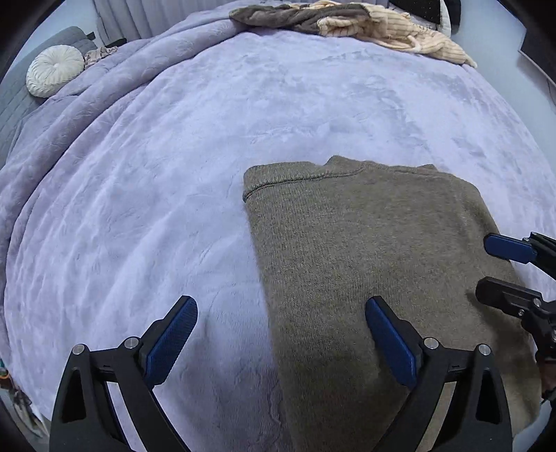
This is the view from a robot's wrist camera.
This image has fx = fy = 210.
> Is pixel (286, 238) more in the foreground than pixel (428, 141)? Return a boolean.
True
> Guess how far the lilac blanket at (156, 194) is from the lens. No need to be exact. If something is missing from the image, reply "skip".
178 millimeters.
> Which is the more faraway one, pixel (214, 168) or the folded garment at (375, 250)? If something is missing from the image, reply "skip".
Pixel (214, 168).
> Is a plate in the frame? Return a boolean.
False
